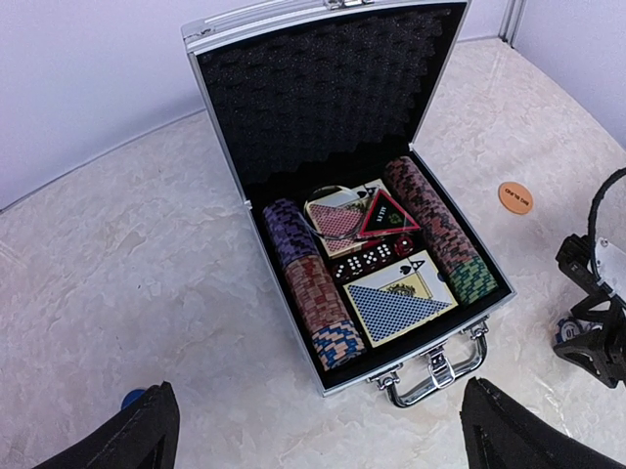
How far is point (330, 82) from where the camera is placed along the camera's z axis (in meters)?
0.260

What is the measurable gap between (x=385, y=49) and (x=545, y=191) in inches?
11.83

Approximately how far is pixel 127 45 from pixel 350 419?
0.515 metres

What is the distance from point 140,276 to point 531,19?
0.882m

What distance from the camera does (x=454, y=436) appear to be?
0.845 feet

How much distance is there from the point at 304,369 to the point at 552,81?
26.50 inches

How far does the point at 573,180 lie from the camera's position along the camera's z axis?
393mm

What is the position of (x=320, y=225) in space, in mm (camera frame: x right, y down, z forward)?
(6, -10, 343)

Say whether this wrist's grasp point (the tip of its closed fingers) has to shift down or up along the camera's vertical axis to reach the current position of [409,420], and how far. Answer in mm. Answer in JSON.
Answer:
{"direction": "down", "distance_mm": 115}

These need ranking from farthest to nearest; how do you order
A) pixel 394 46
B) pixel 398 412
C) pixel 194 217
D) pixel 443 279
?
pixel 194 217
pixel 443 279
pixel 398 412
pixel 394 46

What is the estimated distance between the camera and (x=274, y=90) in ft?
0.809

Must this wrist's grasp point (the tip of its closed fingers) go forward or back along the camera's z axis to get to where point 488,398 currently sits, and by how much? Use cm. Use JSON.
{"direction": "back", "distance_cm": 1.7}

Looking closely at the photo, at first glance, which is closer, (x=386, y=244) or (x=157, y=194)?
(x=386, y=244)

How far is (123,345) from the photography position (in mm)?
318

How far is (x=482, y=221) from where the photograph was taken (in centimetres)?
36.9

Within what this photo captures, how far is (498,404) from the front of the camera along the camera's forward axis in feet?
0.239

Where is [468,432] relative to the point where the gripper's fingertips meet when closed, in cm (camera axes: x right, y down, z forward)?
(4.6, 1.0, -0.8)

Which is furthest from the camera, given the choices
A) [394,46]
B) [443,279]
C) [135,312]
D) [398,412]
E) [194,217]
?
[194,217]

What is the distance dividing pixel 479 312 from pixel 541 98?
1.481 ft

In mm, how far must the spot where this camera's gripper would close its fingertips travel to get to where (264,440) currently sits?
224

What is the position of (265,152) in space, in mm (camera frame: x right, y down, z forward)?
(-45, -77, 314)

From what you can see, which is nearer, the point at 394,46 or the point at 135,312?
the point at 394,46

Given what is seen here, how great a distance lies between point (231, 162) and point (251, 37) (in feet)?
0.396

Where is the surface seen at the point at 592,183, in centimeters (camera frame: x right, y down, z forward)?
(40.7, -7.6, 38.9)

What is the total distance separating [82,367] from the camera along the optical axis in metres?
0.304

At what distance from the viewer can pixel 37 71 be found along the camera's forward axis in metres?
0.323

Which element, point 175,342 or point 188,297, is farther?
point 188,297
